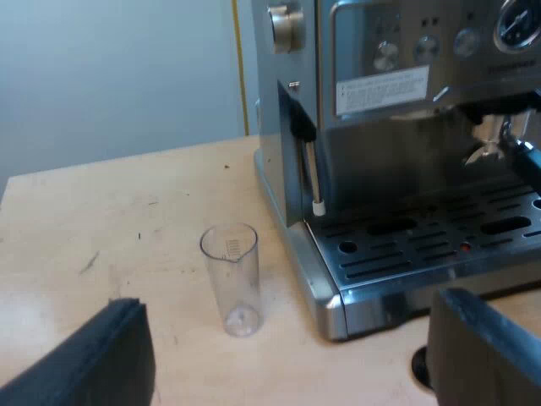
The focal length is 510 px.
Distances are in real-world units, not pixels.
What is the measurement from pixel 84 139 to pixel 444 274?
96.0cm

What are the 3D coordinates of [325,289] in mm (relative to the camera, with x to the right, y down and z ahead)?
(45, 69, 479)

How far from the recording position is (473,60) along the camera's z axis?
371mm

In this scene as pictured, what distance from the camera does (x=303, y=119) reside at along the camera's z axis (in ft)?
1.55

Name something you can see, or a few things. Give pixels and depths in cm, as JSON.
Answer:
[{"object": "espresso machine", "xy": [380, 161], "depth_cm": 54.1}]

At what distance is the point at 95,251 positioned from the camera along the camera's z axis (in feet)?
2.05

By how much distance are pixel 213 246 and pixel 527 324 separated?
0.31 meters

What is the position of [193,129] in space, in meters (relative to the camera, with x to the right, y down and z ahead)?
(-0.203, -0.208, 1.238)

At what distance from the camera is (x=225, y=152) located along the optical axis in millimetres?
790

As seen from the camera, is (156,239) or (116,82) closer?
(156,239)

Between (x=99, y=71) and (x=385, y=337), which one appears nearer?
(x=385, y=337)

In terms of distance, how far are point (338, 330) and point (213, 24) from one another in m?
0.86

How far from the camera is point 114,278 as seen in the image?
0.59 meters

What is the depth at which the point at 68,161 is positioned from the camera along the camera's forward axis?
3.978 feet

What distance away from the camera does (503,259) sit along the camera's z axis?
0.50 meters

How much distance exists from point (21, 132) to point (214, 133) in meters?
0.43

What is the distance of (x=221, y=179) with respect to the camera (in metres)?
0.73

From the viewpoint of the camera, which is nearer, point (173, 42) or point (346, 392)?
point (346, 392)
